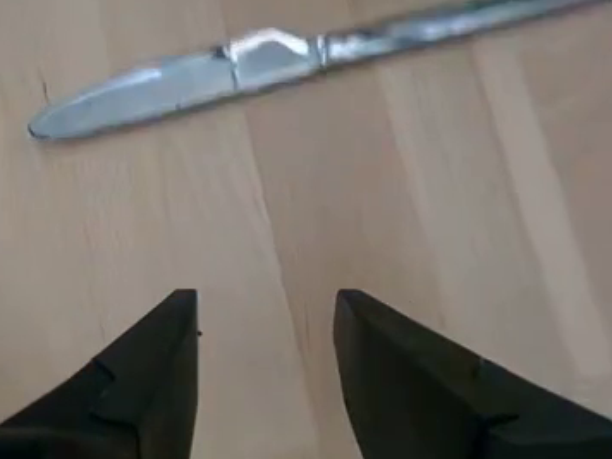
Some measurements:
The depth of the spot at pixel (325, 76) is 0.206 m.
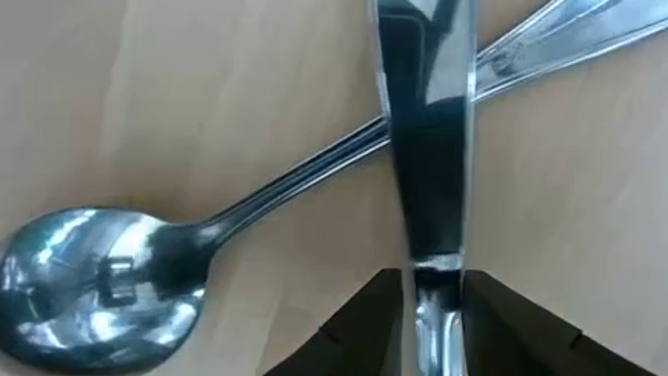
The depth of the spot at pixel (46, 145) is 0.113 m.
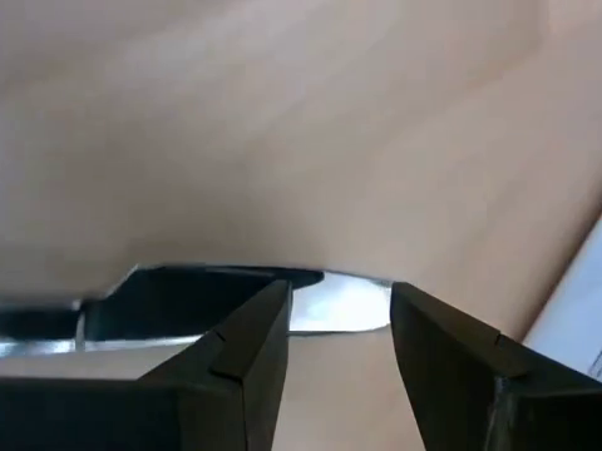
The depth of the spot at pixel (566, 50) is 0.139 m.
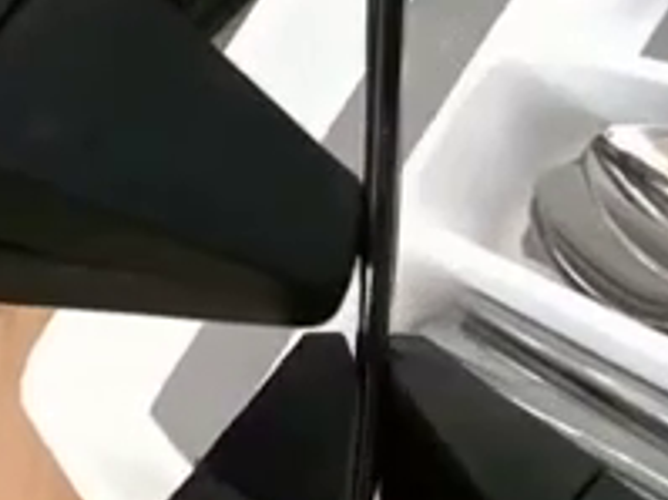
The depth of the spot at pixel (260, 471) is 0.075 m.
